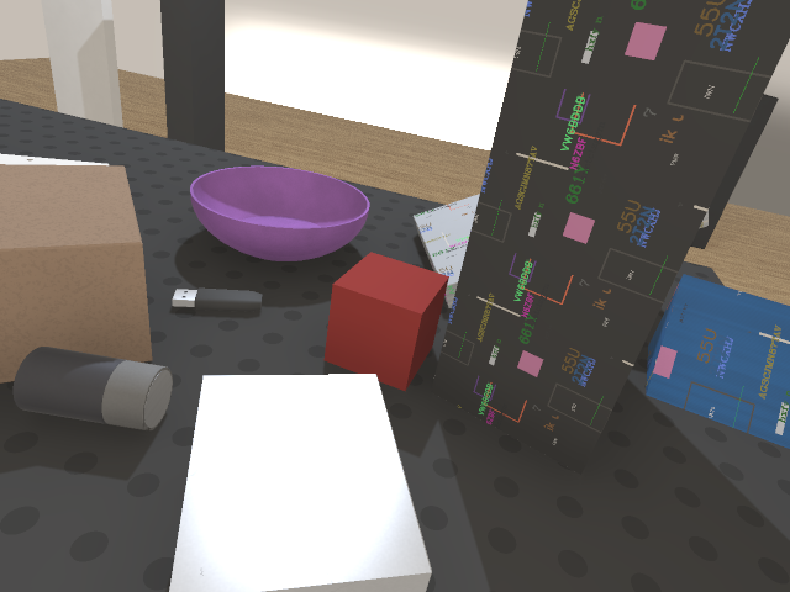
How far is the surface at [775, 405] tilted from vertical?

approx. 48°

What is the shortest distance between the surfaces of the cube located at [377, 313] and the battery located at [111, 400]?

approx. 0.07 metres

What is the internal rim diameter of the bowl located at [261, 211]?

approx. 0.12 metres

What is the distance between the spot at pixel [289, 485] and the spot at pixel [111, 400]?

approx. 0.10 metres

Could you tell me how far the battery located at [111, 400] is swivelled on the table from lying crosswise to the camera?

approx. 4°

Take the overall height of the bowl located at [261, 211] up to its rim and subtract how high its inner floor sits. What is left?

approx. 0.03 metres

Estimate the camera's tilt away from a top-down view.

approx. 61°

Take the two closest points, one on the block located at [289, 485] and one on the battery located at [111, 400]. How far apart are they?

approx. 0.03 metres

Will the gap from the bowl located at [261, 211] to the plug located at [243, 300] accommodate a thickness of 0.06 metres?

no

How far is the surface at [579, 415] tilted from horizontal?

approx. 90°

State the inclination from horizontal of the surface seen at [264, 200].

approx. 45°

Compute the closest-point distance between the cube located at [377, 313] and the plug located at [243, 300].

approx. 0.05 metres

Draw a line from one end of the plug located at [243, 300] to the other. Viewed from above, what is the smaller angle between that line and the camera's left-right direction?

approx. 9°

